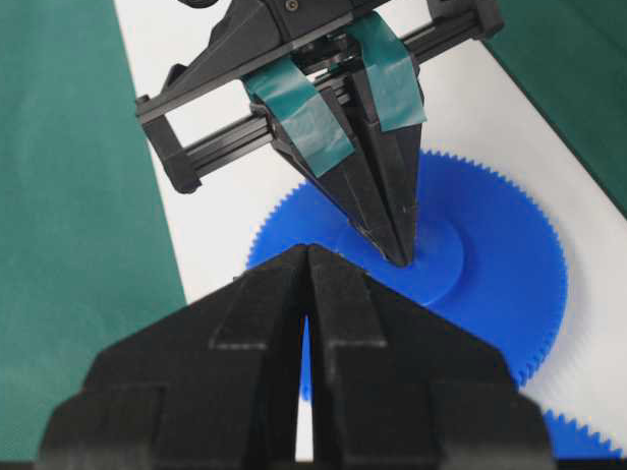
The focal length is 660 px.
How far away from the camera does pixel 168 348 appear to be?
0.298 feet

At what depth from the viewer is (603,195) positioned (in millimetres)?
335

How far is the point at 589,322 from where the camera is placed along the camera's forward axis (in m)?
0.295

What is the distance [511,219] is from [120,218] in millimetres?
219

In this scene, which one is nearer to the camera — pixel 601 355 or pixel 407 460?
pixel 407 460

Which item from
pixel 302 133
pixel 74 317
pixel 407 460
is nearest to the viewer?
pixel 407 460

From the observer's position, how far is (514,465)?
6.8 centimetres

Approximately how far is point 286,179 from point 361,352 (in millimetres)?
288

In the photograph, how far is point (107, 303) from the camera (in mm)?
352

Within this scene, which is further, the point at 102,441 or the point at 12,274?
the point at 12,274

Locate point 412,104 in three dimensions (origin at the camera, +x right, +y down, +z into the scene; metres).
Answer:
(0.033, -0.044, 0.222)

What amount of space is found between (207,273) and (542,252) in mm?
166

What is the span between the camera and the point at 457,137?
370 millimetres

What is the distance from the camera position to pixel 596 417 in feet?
0.890

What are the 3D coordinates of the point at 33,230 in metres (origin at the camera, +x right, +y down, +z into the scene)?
(-0.167, -0.003, 0.394)

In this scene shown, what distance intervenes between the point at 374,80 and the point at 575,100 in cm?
20.9

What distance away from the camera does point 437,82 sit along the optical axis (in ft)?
1.305

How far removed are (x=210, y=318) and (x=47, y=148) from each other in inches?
14.78

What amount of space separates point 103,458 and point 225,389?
0.016 metres

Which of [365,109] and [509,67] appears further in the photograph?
[509,67]

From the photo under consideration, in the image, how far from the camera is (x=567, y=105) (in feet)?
1.233

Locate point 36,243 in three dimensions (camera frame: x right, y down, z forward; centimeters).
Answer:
(-16.3, 0.5, 38.7)

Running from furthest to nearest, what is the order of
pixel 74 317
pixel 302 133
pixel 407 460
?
pixel 74 317 → pixel 302 133 → pixel 407 460
